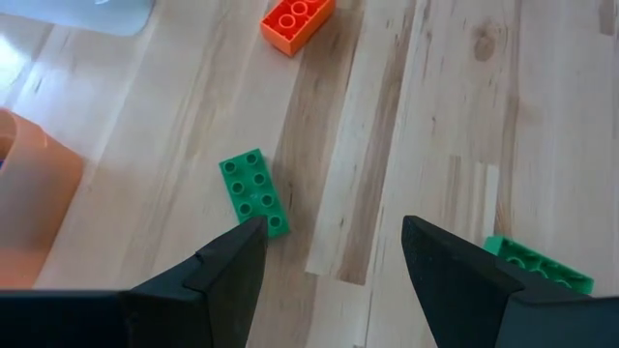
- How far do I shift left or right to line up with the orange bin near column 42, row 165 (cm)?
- 18.5 cm left
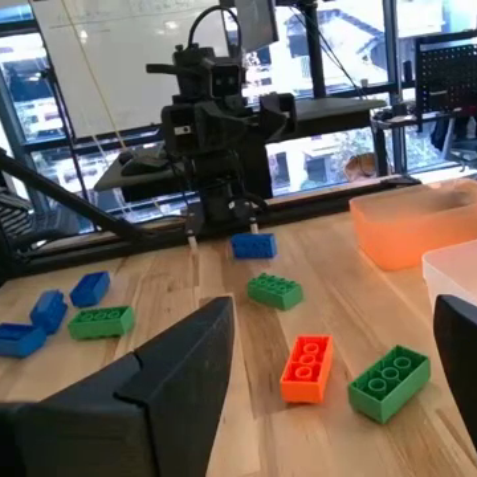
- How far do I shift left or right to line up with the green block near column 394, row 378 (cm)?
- 6.3 cm right
